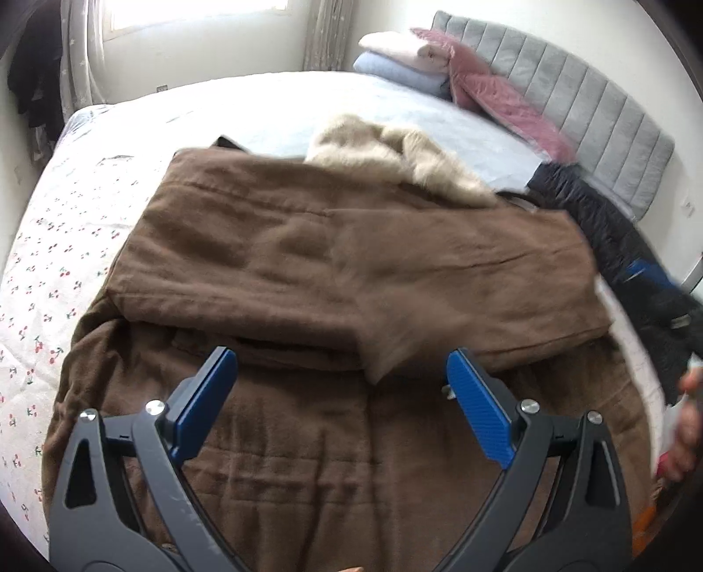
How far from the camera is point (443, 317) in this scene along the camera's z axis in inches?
6.92

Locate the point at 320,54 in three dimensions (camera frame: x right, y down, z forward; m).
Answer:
(-0.202, -1.965, 1.741)

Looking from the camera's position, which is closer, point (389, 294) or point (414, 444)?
point (414, 444)

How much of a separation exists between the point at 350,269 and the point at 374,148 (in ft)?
0.636

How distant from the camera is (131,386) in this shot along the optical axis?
0.410 ft

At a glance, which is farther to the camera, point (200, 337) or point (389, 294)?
point (389, 294)

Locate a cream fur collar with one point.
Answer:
[395, 149]

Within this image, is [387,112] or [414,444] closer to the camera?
[414,444]

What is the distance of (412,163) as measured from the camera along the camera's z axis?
12.65 inches

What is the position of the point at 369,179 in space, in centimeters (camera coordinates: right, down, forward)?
(2.8, -10.8, 27.6)

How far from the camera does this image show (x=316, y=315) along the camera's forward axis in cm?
16.1

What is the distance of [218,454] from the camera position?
4.70 inches

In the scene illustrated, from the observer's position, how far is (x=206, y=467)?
11.2 cm

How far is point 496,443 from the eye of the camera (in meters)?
0.064

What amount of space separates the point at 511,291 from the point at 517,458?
0.612ft

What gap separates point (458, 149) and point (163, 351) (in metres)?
0.674

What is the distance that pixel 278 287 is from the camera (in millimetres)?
175

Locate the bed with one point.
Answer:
(57, 246)

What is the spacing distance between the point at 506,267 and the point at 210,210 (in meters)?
0.266

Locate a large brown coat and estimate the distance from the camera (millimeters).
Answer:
(330, 263), 200 millimeters
